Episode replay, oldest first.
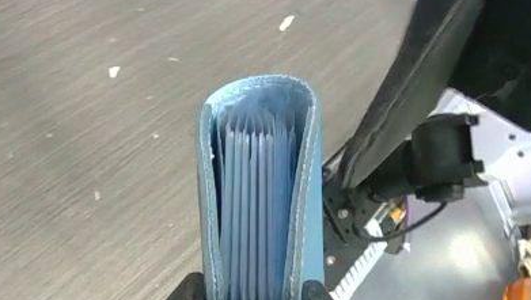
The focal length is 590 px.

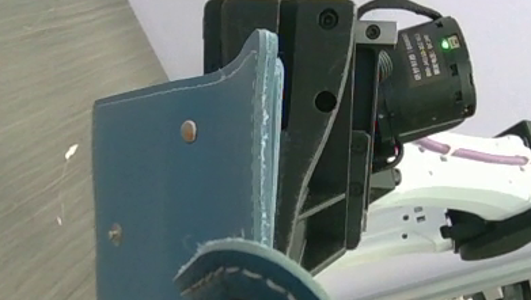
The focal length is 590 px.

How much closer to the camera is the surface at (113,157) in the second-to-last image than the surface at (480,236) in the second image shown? 7.3 cm
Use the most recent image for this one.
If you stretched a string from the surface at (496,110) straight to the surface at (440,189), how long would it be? 41.2 cm
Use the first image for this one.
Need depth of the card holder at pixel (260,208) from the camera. 12.9 cm
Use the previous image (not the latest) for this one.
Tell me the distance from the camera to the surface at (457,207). 84.0 cm
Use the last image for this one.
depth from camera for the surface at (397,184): 39.9 cm
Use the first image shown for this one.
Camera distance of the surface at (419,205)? 75.5 cm
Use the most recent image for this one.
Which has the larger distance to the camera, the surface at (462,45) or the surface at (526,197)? The surface at (526,197)
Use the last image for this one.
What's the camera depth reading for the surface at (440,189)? 43.8 cm
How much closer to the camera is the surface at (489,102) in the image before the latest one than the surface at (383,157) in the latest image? 13.7 cm
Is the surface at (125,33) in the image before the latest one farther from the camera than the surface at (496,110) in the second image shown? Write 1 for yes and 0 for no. 0
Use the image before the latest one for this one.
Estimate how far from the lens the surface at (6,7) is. 44.1 cm
